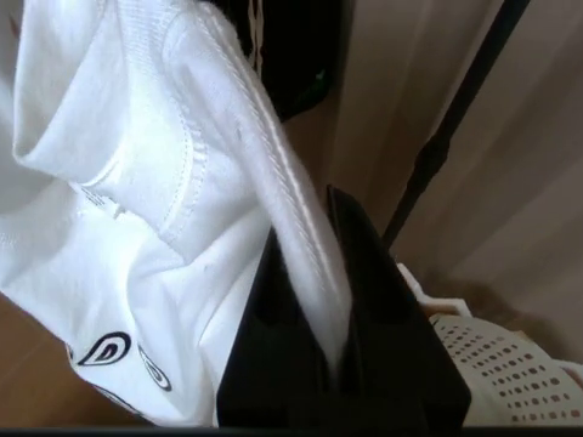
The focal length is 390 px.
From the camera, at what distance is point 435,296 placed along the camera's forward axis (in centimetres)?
125.7

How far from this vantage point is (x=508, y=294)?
3.410ft

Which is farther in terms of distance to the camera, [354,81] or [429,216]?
[429,216]

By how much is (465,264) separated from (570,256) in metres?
0.260

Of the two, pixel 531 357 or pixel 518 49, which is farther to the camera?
pixel 531 357

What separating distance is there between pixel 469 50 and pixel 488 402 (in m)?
0.923

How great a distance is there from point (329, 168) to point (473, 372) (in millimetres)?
677

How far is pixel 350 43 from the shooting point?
0.721 meters

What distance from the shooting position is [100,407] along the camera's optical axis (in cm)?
102.7

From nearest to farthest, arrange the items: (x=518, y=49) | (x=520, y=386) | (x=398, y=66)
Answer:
(x=518, y=49) < (x=398, y=66) < (x=520, y=386)

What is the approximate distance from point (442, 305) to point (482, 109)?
0.718m

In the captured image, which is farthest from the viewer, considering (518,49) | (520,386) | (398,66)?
(520,386)

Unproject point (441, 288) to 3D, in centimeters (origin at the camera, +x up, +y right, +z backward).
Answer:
(-21.5, 46.1, -120.3)

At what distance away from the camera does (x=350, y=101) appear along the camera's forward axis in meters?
0.833

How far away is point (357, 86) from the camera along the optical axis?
0.798 metres

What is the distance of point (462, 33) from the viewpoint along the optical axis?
0.606m

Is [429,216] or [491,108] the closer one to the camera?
[491,108]

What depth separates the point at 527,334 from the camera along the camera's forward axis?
1.118m

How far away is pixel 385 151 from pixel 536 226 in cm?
36.3

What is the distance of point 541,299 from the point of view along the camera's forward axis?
3.194 ft

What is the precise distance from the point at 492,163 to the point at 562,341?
0.613 m

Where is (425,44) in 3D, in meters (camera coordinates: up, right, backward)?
(0.298, 0.230, -0.670)

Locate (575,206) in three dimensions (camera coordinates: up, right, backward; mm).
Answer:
(21, 528, -726)
